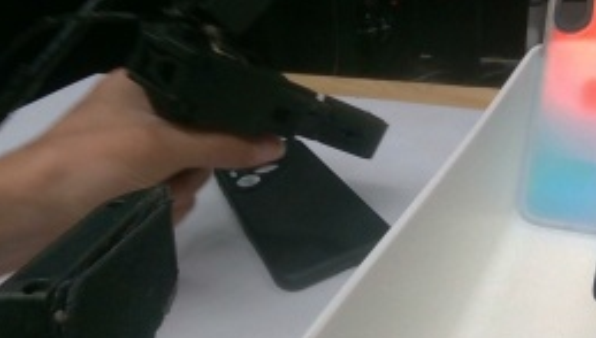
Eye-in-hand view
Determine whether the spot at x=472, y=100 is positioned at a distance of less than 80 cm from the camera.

Yes

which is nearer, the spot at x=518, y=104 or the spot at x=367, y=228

The spot at x=518, y=104, it seems.

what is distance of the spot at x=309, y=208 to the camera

32.9 cm, roughly.

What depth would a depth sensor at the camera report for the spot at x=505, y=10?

Around 189.8 cm.

